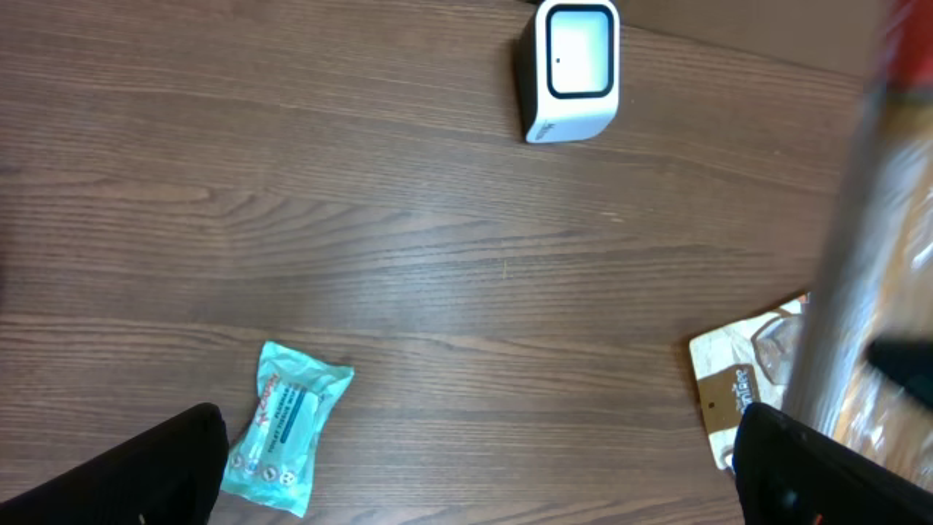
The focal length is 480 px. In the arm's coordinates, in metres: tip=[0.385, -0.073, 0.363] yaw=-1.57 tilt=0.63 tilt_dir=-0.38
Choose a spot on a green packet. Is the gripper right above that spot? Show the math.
Green packet: at (302, 385)
Spot straight below the gripper: (364, 346)
Offset right in the picture: about -0.053 m
Offset up in the picture: about -0.033 m
Picture right, in the arm's axes = (cos(yaw), sin(yaw)) = (cos(-1.57), sin(-1.57)) = (0.001, -1.000)
Picture up, in the arm's axes = (-sin(yaw), cos(yaw)) = (1.000, 0.001)
Move = offset right * picture right + offset up * picture up = -0.053 * (0.001, -1.000) + (-0.033) * (1.000, 0.001) = (-0.033, 0.053) m
Goal = tip + move = (0.385, -0.073) + (-0.033, 0.053) = (0.352, -0.020) m
Length of the move = sqrt((-0.033)^2 + 0.053^2) = 0.062 m
Lined up (within 0.02 m)? 0.062 >= 0.02, so no
